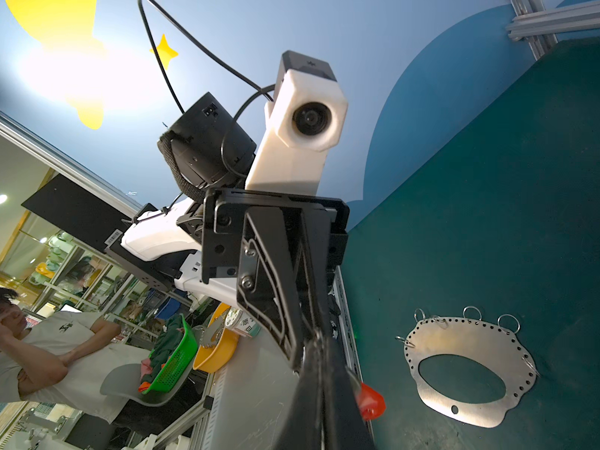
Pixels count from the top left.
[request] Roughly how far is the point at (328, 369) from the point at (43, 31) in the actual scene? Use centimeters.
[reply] 84.5
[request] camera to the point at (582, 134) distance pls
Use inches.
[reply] 14.4
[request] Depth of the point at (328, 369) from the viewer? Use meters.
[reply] 0.078
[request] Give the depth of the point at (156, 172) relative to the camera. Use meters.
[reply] 0.711
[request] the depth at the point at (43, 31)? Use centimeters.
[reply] 55.4
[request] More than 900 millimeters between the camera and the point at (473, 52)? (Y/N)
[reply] N
